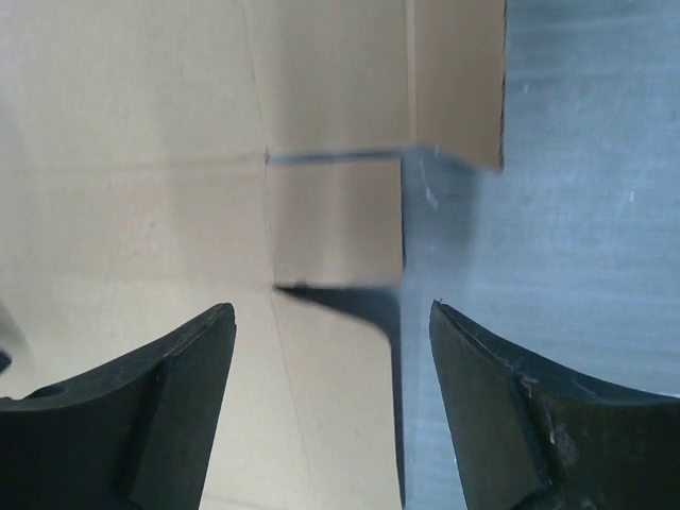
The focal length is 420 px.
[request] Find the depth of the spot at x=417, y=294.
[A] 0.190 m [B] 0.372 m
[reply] A
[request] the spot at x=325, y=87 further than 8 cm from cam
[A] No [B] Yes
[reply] B
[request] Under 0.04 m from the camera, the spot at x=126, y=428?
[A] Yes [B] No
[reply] B
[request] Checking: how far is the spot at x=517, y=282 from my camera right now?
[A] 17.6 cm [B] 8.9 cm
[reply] A
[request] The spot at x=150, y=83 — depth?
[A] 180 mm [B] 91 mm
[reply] A
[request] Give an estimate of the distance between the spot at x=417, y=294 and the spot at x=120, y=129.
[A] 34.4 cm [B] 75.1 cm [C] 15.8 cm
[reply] C
